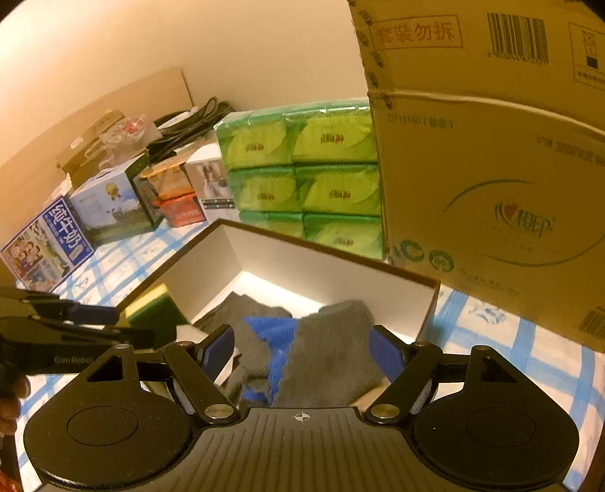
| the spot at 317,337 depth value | 0.29 m |
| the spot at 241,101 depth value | 1.21 m |
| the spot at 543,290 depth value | 0.25 m |
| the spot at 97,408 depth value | 0.05 m |
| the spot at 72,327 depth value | 0.14 m |
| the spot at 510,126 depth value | 0.19 m |
